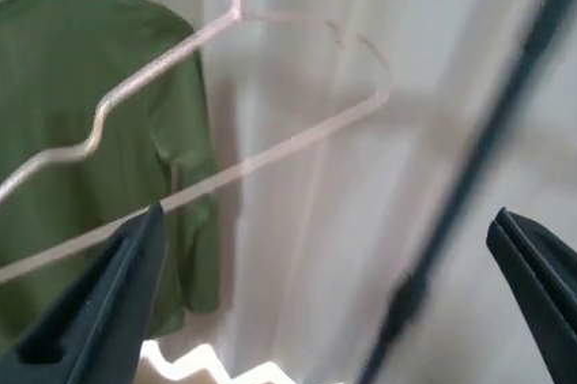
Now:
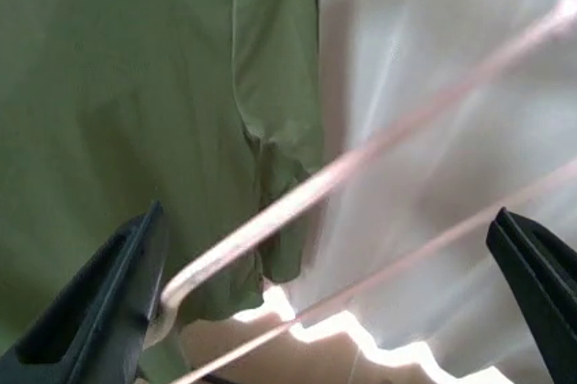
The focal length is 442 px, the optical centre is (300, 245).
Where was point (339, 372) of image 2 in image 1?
out of view
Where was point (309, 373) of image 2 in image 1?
out of view
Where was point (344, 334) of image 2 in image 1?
[269, 383]
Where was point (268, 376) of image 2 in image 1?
out of view
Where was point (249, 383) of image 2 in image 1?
out of view
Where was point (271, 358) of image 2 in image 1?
out of view
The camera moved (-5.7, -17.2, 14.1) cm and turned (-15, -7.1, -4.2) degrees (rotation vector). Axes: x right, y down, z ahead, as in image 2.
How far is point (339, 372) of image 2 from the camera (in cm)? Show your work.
Same point in image 1: out of view, so can't triangulate
Estimated depth ≈ 106.1 cm
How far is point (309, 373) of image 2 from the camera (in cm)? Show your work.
Same point in image 1: out of view, so can't triangulate
Estimated depth ≈ 104.6 cm
